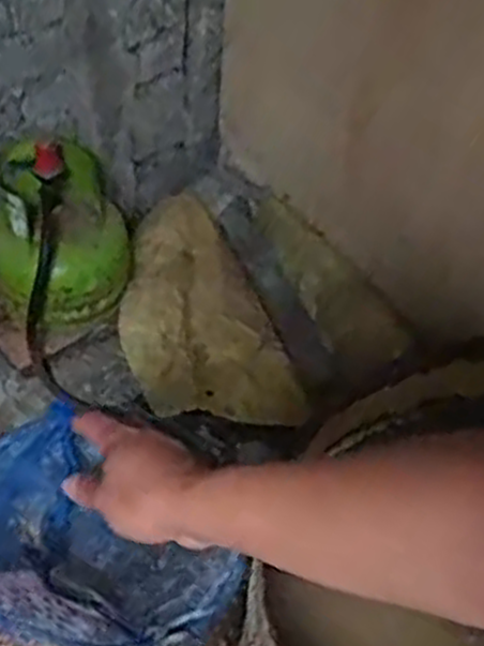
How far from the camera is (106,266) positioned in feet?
5.159

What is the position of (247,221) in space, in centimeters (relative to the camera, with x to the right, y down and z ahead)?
(0.8, -21.2, 196.6)

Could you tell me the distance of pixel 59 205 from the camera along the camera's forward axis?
1.507 metres

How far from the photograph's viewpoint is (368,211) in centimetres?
201.9

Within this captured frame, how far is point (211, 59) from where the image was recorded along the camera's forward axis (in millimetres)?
1796

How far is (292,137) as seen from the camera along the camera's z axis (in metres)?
1.858

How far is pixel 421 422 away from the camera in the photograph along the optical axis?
3.387 ft

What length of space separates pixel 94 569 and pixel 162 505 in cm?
14.4

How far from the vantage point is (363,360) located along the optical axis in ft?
5.452

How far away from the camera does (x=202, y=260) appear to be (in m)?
1.825

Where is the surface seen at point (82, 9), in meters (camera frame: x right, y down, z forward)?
(-0.277, -0.523, 1.566)

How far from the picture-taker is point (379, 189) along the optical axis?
193.6 centimetres

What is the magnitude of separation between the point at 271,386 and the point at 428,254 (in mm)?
624

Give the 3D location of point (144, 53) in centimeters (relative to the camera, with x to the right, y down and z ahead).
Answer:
(-18.9, -49.1, 171.0)
